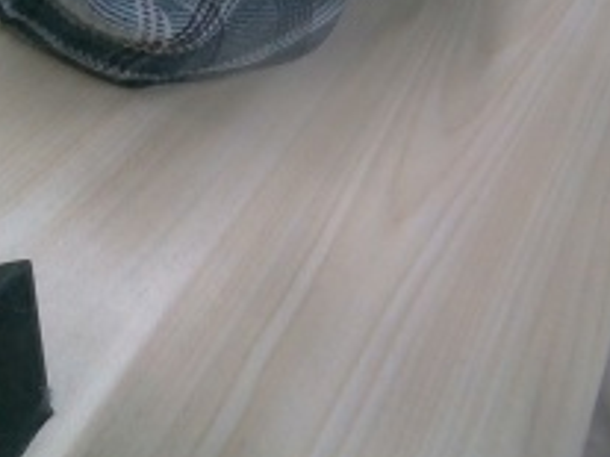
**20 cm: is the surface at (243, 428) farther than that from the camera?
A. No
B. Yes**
A

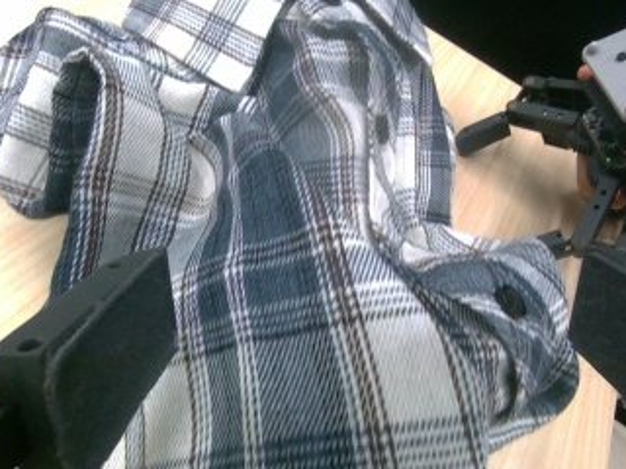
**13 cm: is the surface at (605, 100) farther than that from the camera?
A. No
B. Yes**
B

